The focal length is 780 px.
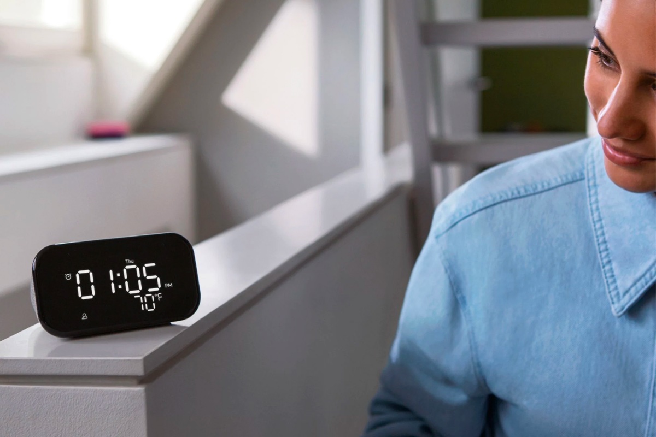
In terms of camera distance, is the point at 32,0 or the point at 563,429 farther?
the point at 32,0

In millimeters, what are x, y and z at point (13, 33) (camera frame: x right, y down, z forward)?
(-1040, -612, 2578)

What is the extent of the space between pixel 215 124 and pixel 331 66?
0.55 metres

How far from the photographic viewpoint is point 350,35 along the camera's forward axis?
3.12 m

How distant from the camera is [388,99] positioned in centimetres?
313

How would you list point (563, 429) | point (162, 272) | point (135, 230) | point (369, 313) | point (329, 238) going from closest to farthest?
point (162, 272)
point (563, 429)
point (329, 238)
point (369, 313)
point (135, 230)

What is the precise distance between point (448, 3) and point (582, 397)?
277cm

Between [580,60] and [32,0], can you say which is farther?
[580,60]

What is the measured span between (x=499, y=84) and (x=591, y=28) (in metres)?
4.01

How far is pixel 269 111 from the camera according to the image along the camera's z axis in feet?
10.6

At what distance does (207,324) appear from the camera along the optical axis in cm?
77

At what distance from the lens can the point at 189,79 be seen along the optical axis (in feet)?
10.7

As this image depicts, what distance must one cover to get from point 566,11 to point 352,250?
14.9 feet

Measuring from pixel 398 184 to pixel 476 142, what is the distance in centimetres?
24

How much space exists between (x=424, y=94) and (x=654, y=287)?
3.39ft

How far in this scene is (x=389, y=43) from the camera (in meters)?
3.16

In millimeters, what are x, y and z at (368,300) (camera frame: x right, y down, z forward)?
(87, 176, 1670)

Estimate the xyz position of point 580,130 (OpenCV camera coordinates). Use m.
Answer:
(1.76, -0.62, 5.44)

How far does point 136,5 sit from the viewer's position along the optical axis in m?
3.00

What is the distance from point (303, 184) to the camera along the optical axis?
3.24 m

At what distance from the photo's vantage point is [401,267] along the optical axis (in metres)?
2.06

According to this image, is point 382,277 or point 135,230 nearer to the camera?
point 382,277

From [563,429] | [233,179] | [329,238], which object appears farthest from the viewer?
[233,179]
